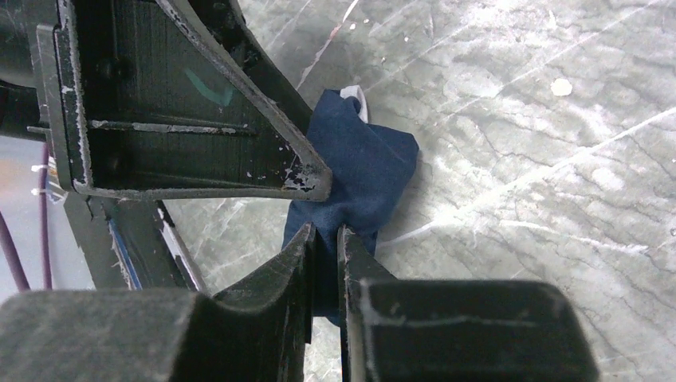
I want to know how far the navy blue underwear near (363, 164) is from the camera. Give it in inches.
Roughly 6 in
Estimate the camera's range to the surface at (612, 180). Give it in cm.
Roughly 13 cm
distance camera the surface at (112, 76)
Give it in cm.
Roughly 11 cm
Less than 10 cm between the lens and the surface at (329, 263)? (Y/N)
N
